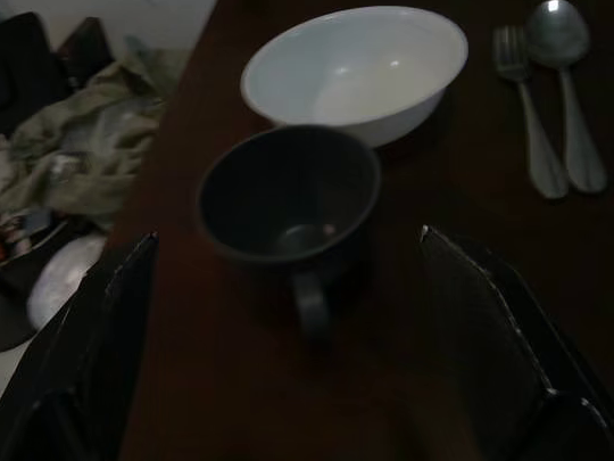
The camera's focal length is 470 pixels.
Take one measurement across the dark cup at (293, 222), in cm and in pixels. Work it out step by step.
Actual size: about 9.3 cm
Edges: (201, 187), (360, 248)
Apparent size = sqrt((360 - 201)^2 + (248 - 187)^2) = 170 px
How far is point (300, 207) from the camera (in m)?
0.298
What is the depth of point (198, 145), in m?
0.412
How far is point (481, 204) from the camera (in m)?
0.286
